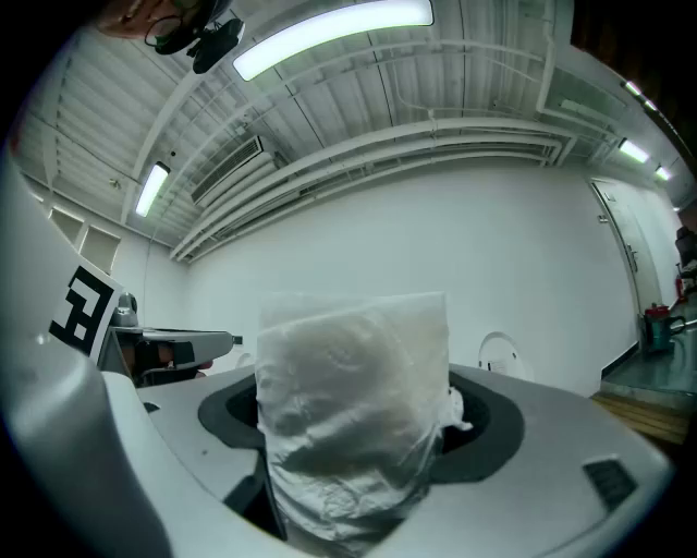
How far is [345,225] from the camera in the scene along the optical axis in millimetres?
1635

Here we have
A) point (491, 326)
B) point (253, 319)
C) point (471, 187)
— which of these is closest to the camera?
point (491, 326)

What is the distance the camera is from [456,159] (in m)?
1.397

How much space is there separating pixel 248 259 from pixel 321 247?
1.176 metres

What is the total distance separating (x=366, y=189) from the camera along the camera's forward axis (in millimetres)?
1672

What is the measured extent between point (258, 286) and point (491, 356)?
239.5 centimetres

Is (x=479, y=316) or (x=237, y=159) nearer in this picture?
(x=479, y=316)

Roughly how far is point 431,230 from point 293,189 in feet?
5.094

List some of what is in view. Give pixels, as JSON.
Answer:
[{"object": "wrapped roll", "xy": [354, 409]}]

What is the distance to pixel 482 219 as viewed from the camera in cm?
118.0

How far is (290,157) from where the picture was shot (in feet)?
5.146

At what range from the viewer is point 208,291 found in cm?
229.1

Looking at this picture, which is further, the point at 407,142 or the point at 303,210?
the point at 303,210

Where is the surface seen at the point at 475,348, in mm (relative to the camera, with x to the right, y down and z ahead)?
(909, 500, 984)

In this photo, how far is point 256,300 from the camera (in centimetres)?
181.2

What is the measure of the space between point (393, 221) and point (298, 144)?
133.2 centimetres

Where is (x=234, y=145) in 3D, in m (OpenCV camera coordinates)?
(-1.258, -1.454, 1.252)

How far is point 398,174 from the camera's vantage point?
5.205 feet
